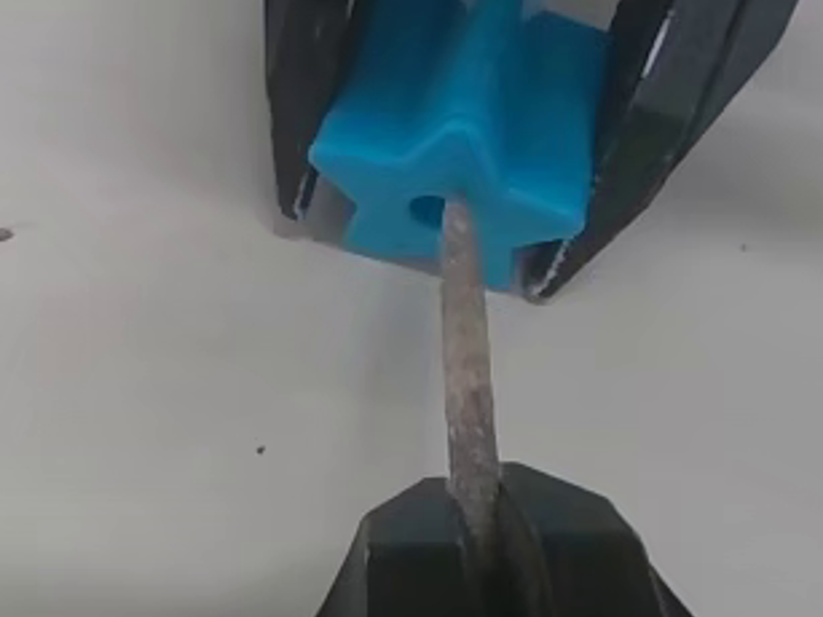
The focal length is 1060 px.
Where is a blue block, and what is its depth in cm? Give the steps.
Location: (465, 143)
Opposite edges: (351, 75), (592, 137)
Size in the image = sqrt((592 - 351)**2 + (137 - 75)**2) = 249 px
True size ~ 2.9 cm
Distance from the camera = focal length * true size / size in the image = 1060 * 2.9 / 249 = 12.3 cm
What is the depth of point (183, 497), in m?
0.122
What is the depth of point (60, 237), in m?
0.133
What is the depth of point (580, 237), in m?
0.128
